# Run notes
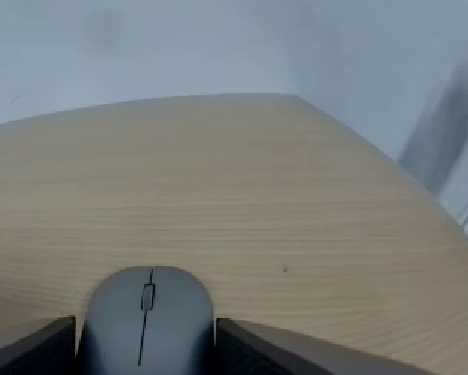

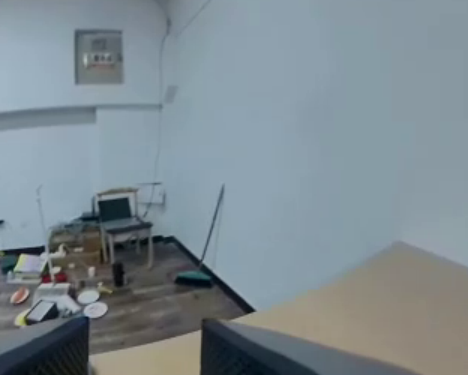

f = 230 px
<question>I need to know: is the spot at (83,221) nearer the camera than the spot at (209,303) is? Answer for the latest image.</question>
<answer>no</answer>
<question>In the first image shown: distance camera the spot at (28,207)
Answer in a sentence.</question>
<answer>The image puts the spot at (28,207) at a depth of 179 mm.</answer>
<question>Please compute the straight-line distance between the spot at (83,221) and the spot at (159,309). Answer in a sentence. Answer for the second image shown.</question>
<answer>The spot at (159,309) lies at a distance from the spot at (83,221) of about 1075 mm.</answer>
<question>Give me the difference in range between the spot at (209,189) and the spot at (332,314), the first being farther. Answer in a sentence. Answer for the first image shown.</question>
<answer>Compared with the spot at (332,314), the spot at (209,189) is farther from the lens by 91 mm.</answer>
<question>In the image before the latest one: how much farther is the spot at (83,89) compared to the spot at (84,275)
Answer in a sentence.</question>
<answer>The spot at (83,89) is farther from the camera than the spot at (84,275) by 315 mm.</answer>
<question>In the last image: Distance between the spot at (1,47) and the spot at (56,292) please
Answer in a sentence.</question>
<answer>The real-world distance between the spot at (1,47) and the spot at (56,292) is approximately 2138 mm.</answer>
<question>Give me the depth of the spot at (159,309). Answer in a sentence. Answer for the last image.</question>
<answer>Seen from the camera, the spot at (159,309) lies at a depth of 1191 mm.</answer>
